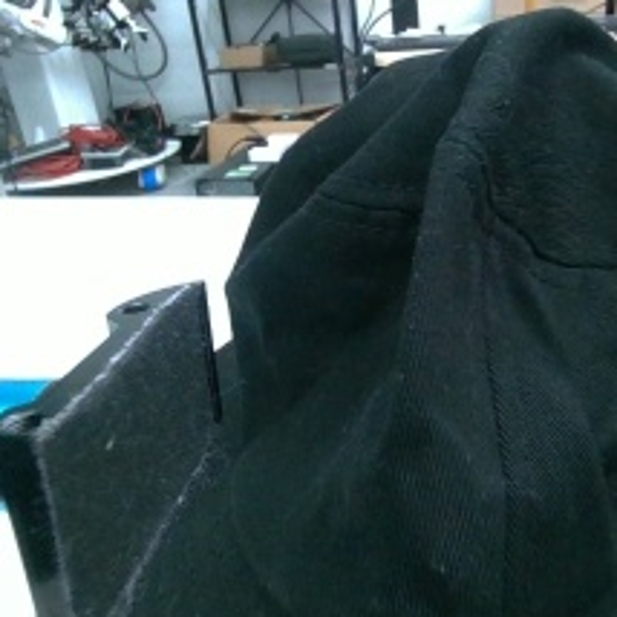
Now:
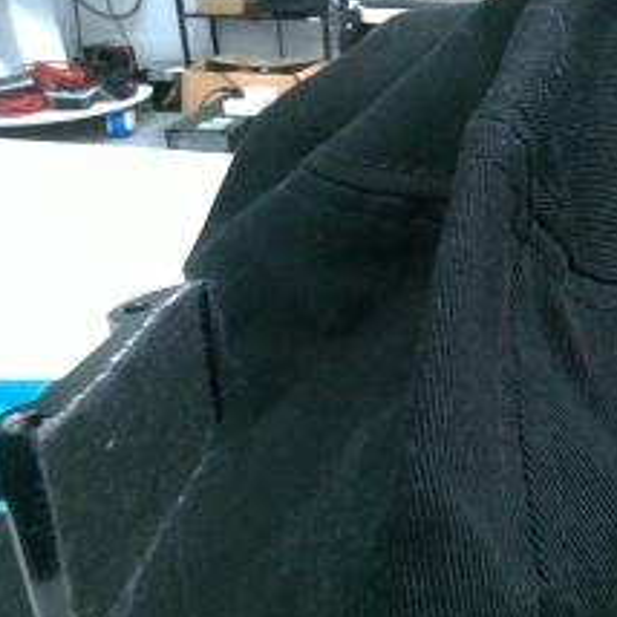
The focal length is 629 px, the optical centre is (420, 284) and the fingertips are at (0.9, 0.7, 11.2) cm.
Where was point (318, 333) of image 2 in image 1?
[339, 328]
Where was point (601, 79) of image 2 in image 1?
[553, 104]
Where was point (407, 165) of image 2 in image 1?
[401, 185]
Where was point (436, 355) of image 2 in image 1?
[417, 313]
